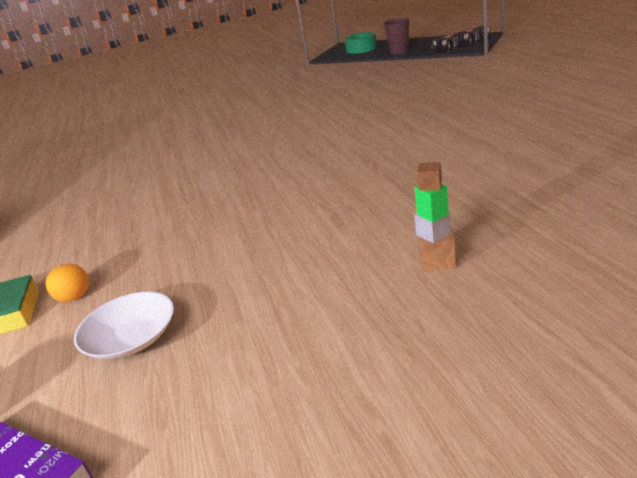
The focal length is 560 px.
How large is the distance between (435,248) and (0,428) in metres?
0.610

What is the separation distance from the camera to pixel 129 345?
816 mm

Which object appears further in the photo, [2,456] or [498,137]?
[498,137]

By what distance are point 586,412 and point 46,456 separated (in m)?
0.583

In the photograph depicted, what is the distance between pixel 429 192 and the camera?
785mm

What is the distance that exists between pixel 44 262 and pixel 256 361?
22.81 inches

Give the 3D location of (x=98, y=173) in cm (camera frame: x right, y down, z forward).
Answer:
(-57.6, -17.2, 147.5)

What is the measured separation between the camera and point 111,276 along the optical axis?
3.294 ft

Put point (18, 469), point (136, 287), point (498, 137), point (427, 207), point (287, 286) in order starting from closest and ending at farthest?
point (18, 469) → point (427, 207) → point (287, 286) → point (136, 287) → point (498, 137)

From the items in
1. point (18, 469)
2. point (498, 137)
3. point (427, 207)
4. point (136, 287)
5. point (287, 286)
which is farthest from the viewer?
point (498, 137)

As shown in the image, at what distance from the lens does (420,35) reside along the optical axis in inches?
86.04

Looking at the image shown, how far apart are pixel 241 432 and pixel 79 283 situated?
17.49 inches

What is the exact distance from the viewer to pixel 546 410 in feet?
1.970

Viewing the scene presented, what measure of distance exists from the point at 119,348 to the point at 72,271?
19.7cm

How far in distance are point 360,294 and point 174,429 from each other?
1.046ft

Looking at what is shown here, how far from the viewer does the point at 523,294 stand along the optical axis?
76.9 cm

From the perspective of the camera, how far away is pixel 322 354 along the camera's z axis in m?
0.736

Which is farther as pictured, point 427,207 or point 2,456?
point 427,207

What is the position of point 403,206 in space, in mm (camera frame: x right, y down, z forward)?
(156, -59, 1038)

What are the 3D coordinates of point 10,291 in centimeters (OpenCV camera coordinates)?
(-51.3, 8.8, 94.0)

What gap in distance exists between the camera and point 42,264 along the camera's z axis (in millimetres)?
1086

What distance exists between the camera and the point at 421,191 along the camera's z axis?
0.795 metres

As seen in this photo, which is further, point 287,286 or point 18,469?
point 287,286
